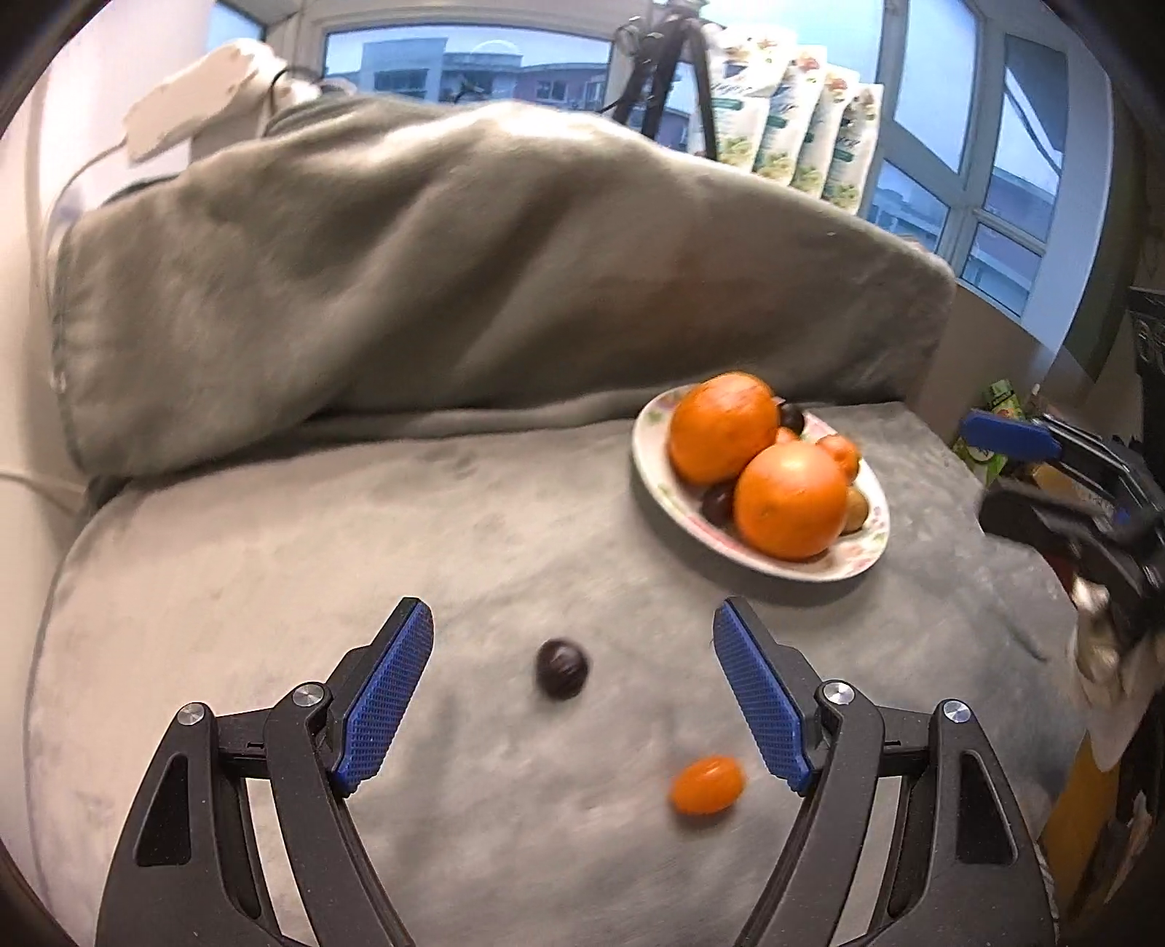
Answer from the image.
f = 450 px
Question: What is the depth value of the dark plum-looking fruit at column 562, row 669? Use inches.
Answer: The dark plum-looking fruit at column 562, row 669 sits about 6.6 in away.

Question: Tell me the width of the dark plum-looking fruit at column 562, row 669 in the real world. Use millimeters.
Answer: Approximately 22 mm.

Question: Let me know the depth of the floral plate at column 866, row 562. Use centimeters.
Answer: That's 21.0 cm.

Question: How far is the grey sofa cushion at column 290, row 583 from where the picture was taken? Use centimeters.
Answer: The grey sofa cushion at column 290, row 583 sits about 18.8 cm away.

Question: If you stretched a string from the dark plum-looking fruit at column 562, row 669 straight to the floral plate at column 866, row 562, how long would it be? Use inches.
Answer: roughly 7.0 in

